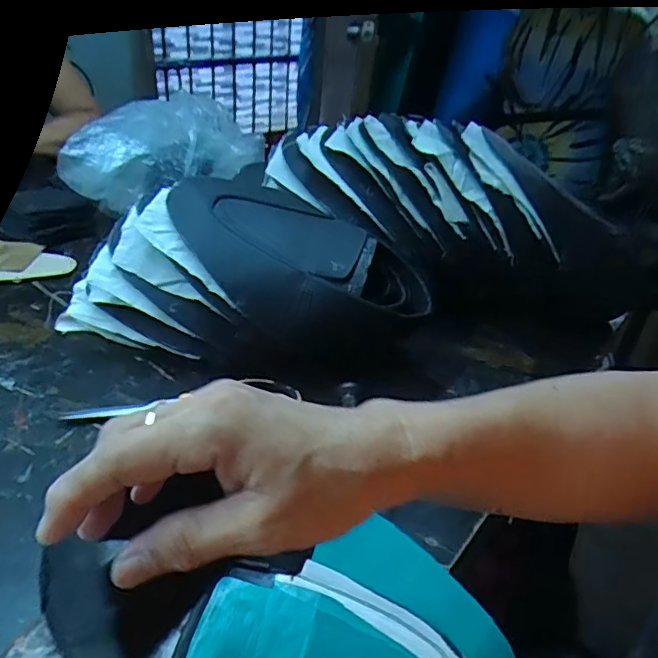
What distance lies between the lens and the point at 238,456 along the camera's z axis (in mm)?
212

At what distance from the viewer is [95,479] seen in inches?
8.16

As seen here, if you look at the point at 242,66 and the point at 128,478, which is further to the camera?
the point at 242,66

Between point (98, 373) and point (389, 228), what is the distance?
1.113 feet

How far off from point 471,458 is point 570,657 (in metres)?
0.863

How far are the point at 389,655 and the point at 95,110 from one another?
1.238 metres

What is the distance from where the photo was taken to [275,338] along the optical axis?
1.671 ft

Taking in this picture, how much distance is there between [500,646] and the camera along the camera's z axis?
323mm

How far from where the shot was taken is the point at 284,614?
329 mm

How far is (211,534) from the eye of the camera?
0.213 m

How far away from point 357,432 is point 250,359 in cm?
29.4

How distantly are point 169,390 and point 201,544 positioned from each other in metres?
0.328

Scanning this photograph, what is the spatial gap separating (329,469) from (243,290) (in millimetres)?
304

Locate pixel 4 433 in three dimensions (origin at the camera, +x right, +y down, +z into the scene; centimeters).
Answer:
(-26.9, 8.7, 46.3)

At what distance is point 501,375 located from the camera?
58.8 centimetres

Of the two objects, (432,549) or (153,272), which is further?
(153,272)

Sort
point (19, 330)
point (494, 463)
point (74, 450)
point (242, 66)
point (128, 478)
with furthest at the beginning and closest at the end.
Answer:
point (242, 66) > point (19, 330) > point (74, 450) > point (494, 463) > point (128, 478)

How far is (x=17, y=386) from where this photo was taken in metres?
0.516

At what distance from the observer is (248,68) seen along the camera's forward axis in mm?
2562

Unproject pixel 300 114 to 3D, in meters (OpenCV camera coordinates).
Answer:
(-0.136, -1.026, 2.672)

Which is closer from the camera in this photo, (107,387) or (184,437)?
(184,437)

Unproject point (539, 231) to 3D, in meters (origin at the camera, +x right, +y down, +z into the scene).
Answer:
(0.224, -0.104, 0.595)

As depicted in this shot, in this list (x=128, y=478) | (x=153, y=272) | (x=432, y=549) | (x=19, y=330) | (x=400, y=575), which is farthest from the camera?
(x=19, y=330)
